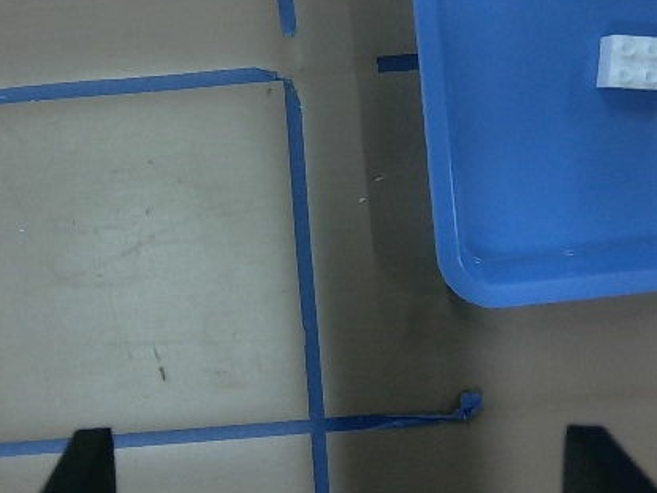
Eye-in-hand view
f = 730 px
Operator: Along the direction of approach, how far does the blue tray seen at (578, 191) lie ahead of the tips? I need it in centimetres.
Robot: 32.7
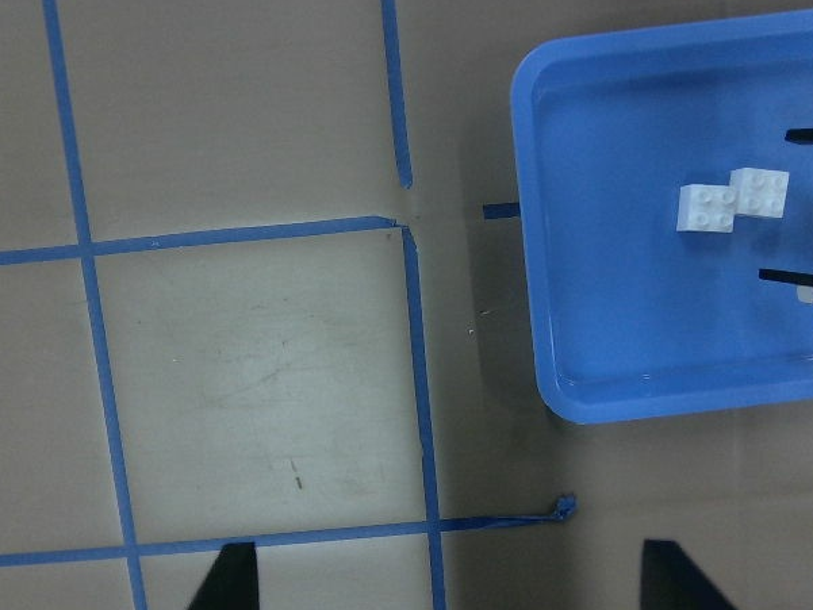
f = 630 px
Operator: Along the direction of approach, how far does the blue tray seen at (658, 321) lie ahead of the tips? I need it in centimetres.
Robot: 31.8
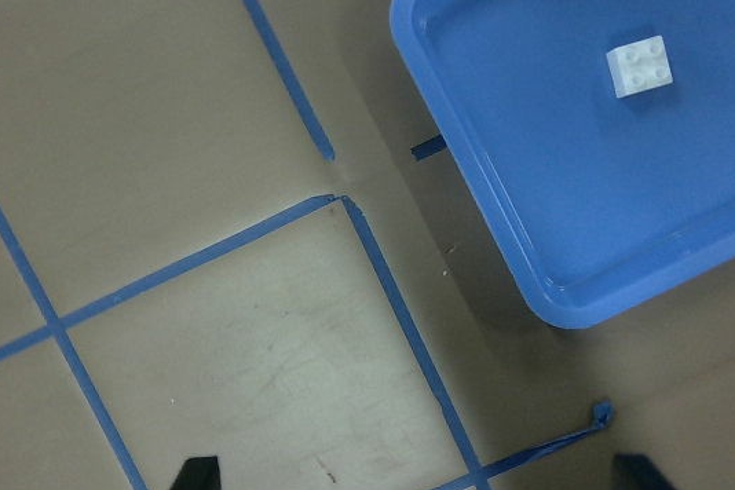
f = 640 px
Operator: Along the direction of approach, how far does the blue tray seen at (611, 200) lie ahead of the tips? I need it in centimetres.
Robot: 30.8
